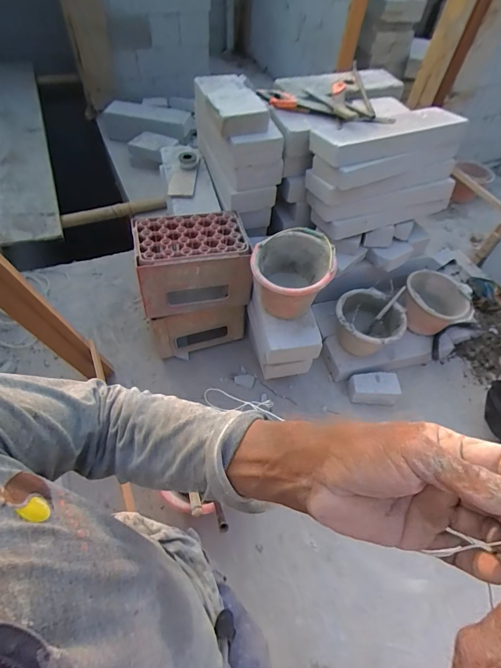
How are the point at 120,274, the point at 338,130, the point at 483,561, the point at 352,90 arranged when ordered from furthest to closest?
the point at 120,274
the point at 352,90
the point at 338,130
the point at 483,561

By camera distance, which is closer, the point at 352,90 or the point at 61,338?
the point at 61,338

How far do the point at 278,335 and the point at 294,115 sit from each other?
0.925 m

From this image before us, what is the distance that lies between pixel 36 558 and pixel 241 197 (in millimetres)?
1545

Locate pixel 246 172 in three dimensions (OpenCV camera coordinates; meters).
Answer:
(-0.016, -0.654, 1.486)

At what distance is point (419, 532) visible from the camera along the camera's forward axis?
232mm

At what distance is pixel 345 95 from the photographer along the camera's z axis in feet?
5.375

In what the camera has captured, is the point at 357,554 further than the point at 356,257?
No

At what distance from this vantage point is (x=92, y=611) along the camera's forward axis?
233 mm

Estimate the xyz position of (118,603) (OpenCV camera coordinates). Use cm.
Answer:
(-9.4, 19.2, 26.1)

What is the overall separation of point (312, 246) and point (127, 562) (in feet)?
4.071

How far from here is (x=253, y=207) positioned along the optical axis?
1622 millimetres

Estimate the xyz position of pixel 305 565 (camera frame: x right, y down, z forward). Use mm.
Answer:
(199, 836, 1325)

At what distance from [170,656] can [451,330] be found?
2.014m

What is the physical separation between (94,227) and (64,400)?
2.401 meters

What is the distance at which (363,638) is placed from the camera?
119.1 centimetres

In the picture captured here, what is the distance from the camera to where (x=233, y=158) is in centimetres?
144.6

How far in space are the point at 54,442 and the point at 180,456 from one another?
0.329 ft

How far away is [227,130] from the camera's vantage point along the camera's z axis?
4.510 feet

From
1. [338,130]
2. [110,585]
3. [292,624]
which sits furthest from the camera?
[338,130]

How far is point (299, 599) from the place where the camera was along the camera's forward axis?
126.3 centimetres

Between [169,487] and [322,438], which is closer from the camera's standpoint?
[322,438]

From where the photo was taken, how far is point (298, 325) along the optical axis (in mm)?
1419
